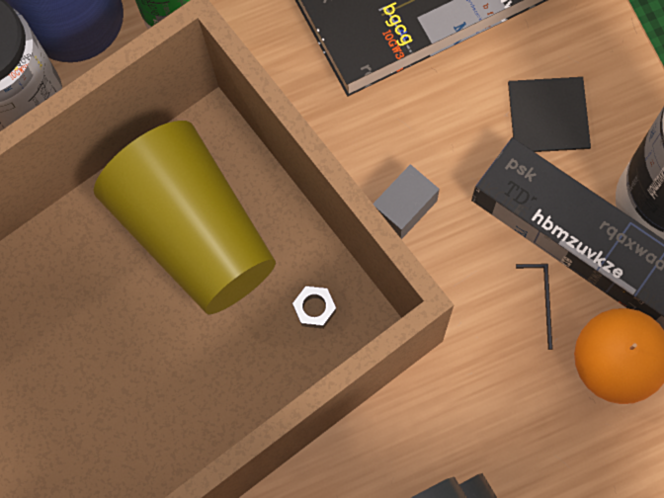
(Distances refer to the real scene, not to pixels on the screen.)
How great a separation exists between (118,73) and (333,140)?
179mm

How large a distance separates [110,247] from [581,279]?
333 mm

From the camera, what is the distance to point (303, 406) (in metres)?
0.747

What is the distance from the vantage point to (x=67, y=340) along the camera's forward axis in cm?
88.1

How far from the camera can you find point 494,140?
2.994 feet

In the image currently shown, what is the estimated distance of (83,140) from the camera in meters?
0.853

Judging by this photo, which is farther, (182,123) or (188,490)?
(182,123)

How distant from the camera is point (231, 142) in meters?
0.914

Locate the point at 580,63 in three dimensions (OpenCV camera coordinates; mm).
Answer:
(182, -136, 926)

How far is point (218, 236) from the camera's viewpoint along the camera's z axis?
0.821 meters

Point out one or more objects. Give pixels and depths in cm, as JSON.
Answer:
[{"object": "hex key", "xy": [546, 296], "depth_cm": 87.9}, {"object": "cup", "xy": [186, 215], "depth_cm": 82.2}, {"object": "box", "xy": [608, 247], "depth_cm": 85.3}]

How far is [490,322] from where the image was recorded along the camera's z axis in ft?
2.883

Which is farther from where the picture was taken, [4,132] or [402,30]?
[402,30]

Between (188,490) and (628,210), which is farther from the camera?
(628,210)

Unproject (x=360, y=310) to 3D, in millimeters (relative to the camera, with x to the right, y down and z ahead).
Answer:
(20, 43, 880)

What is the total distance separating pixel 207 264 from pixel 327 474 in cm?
16.6

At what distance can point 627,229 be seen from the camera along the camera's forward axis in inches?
33.71

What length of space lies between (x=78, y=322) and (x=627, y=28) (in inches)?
17.80
